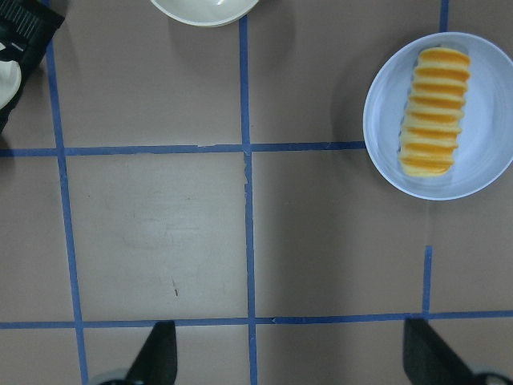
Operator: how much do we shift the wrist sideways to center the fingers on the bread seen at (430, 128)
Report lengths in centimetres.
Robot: Looks like 18.6 centimetres to the right.
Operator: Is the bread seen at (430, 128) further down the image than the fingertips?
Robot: No.
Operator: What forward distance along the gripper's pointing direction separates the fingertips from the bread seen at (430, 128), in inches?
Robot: Around 11.0 inches to go.
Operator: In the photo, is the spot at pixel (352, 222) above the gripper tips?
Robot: Yes.
